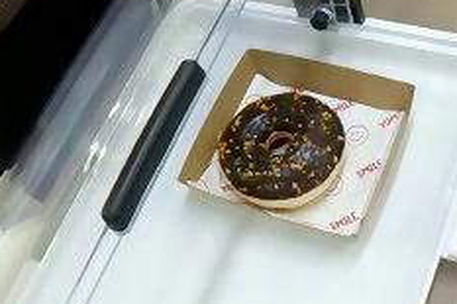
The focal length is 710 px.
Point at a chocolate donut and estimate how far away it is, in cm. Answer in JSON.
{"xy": [281, 150], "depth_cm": 51.3}
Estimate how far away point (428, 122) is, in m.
0.520
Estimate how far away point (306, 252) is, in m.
0.492
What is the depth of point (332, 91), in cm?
54.9
